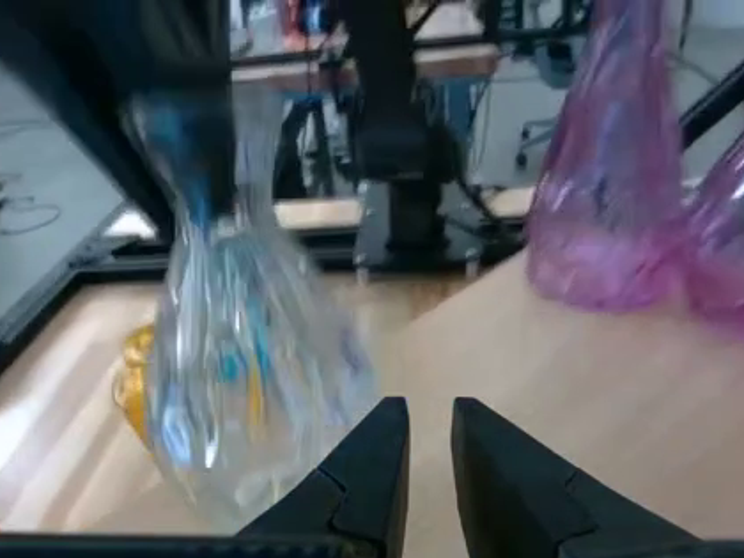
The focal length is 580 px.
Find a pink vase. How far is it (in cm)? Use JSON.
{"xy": [606, 192], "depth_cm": 23.1}
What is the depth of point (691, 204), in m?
0.220
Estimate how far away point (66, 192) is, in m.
3.363
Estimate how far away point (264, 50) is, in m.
1.646
